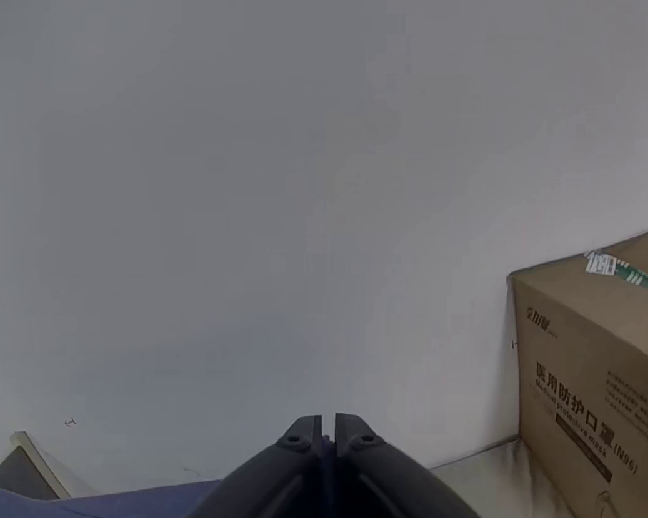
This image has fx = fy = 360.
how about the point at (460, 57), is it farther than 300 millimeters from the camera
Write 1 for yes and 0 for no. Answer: 1
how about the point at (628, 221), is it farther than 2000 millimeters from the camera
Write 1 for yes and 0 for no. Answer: 0
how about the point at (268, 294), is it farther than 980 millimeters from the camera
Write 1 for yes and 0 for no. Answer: 0
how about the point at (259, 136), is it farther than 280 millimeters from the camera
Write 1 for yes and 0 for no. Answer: 1
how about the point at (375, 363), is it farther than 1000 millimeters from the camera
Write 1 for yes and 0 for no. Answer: 0
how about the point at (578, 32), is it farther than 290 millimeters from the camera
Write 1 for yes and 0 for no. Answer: 1
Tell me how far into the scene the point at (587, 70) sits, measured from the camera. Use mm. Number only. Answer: 632
